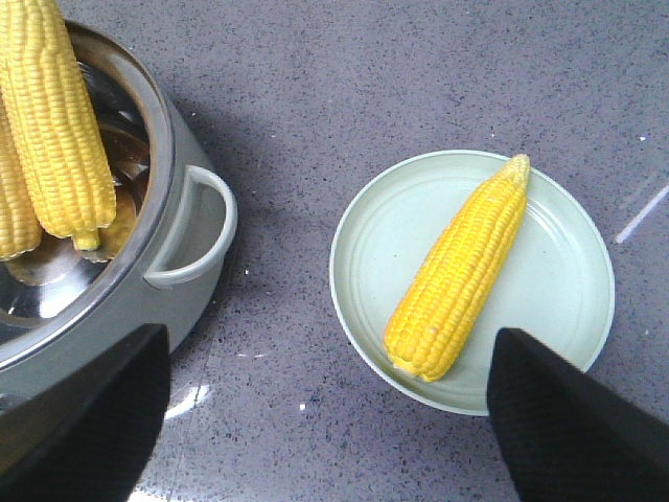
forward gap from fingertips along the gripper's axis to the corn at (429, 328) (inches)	7.4
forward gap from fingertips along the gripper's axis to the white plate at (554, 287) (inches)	9.5
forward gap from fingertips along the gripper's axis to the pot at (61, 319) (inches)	5.2
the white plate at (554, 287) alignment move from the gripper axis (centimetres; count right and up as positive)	[16.3, -10.2]
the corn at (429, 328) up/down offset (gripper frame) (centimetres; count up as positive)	-10.5
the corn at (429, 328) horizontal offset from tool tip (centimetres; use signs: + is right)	6.2
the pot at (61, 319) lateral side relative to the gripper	left
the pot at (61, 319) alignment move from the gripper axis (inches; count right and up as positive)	[-5.4, -2.5]
